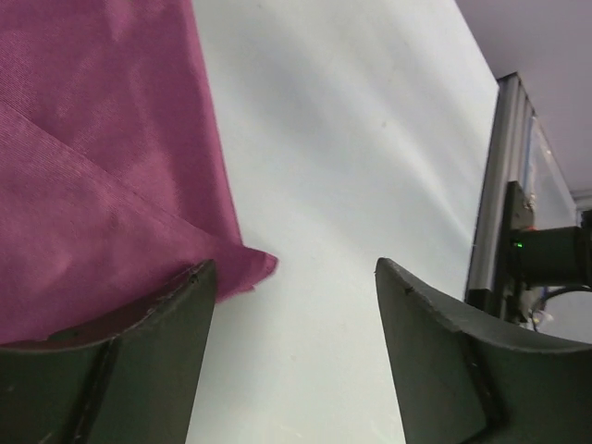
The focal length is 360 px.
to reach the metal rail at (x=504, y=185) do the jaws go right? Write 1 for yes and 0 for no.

1

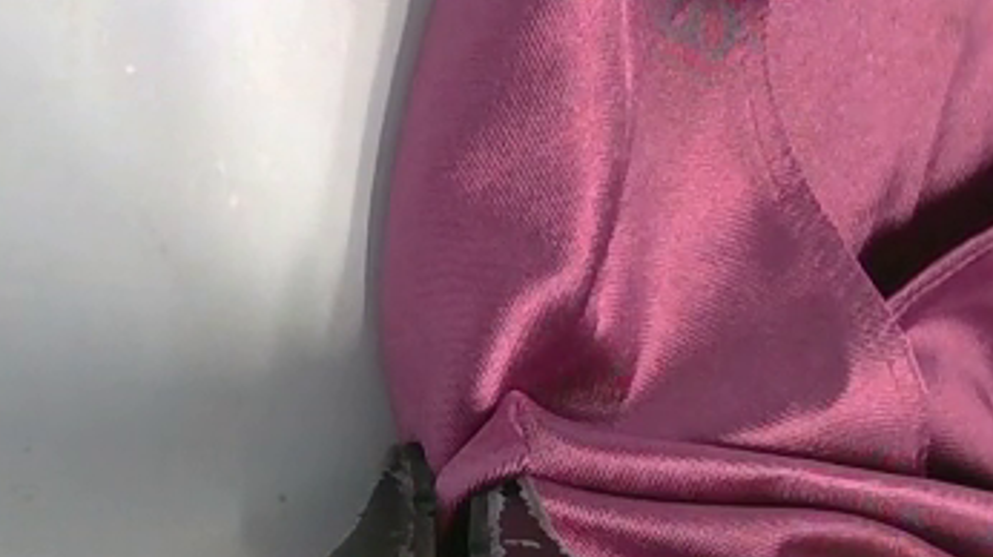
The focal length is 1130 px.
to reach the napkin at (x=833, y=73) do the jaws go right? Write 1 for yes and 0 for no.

1

